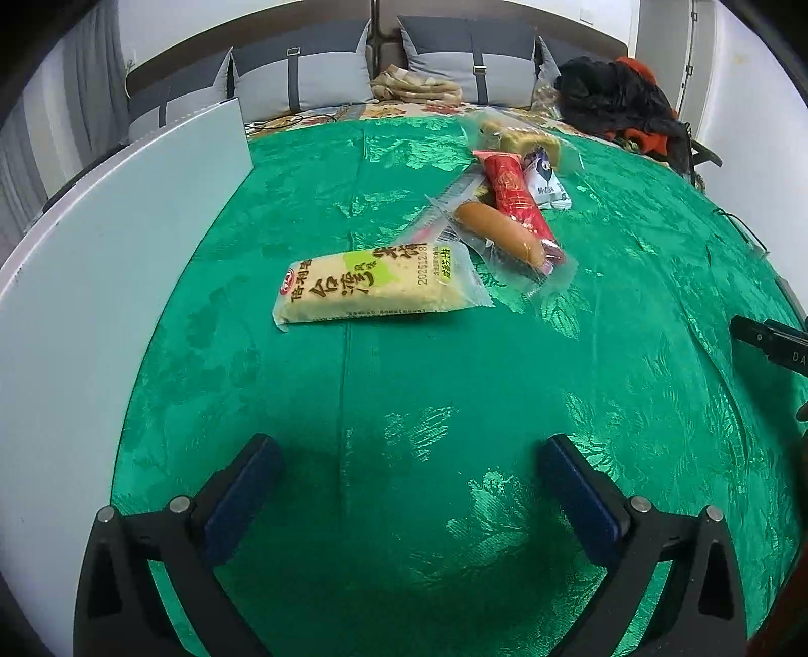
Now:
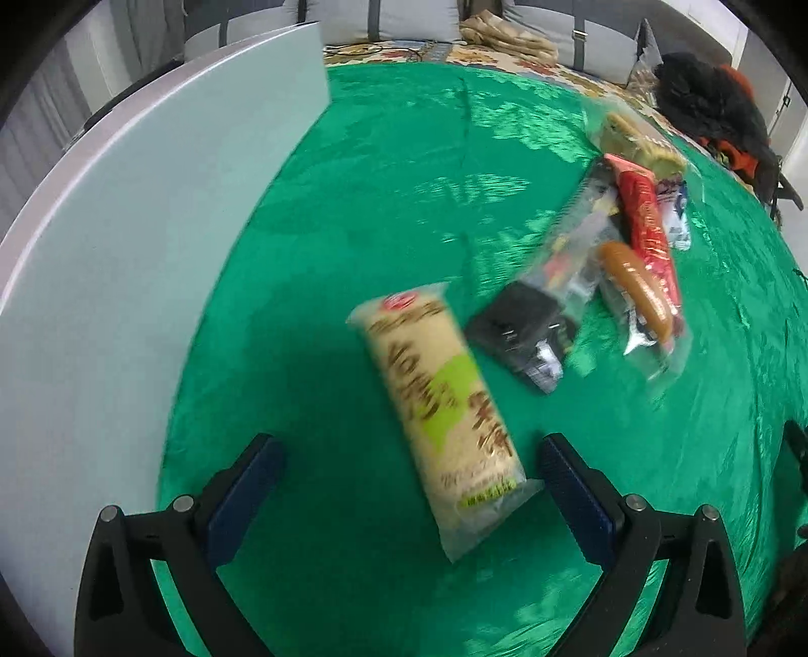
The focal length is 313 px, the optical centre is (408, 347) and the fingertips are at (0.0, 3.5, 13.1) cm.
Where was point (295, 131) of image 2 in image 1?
[225, 192]
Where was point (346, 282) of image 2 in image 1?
[266, 286]
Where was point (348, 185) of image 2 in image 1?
[267, 222]
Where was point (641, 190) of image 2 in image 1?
[500, 166]
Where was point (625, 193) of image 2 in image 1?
[490, 174]
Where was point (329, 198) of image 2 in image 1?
[252, 233]
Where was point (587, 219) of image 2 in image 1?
[454, 200]
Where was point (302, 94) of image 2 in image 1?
[228, 161]
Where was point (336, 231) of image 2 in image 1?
[257, 254]
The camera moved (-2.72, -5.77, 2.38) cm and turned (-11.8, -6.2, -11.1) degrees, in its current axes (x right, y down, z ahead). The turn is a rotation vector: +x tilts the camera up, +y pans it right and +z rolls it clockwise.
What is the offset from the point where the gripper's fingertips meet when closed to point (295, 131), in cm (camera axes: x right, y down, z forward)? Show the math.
Same point in image 1: (225, 192)
Lens distortion: too large to triangulate
Depth ≈ 18.8 cm
Right of the camera ≈ -8.7 cm
Down from the camera ≈ -16.7 cm
From the fingertips = (right, down, depth) − fingertips = (-8.7, -16.7, 18.8) − (0.0, 3.5, 13.1) = (-8.7, -20.2, 5.7) cm
Between the fingers? no
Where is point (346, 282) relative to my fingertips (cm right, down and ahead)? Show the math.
Same point in image 1: (266, 286)
Lens distortion: too large to triangulate
Depth ≈ 14.2 cm
Right of the camera = (x − centre x) × depth / focal length = (346 − 408) × 14.2 / 313 = -2.8 cm
Down from the camera = (y − centre y) × depth / focal length = (282 − 347) × 14.2 / 313 = -2.9 cm
From the fingertips = (right, down, depth) − fingertips = (-2.8, -2.9, 14.2) − (0.0, 3.5, 13.1) = (-2.8, -6.4, 1.1) cm
Between the fingers? no
